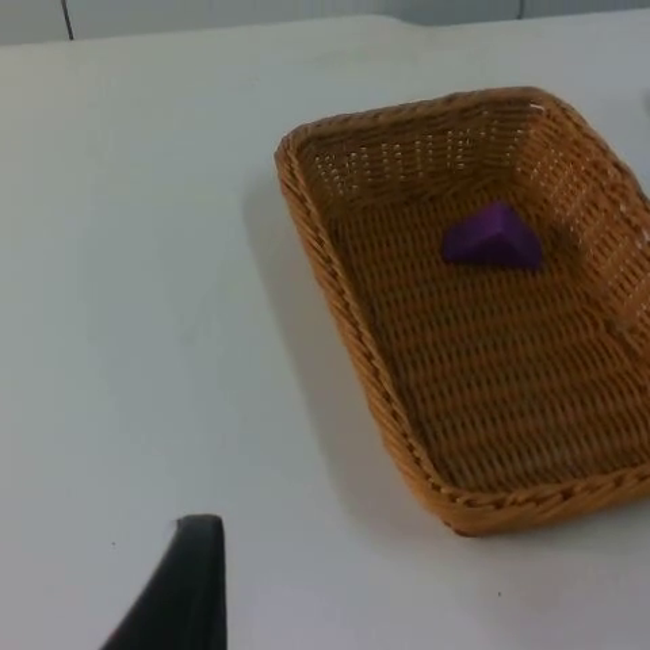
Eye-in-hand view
Tell me how far into the scene the basket located at 345,312 sits, measured from the camera. I need it in inches. Leave out the unit. -> 17.7
For a 3 inches opening, is the block located at 492,237 narrow enough? Reply YES or NO. -> YES
Tell me the actual length of the block located at 492,237. I need it in inches. Leave out the unit. -> 2.2
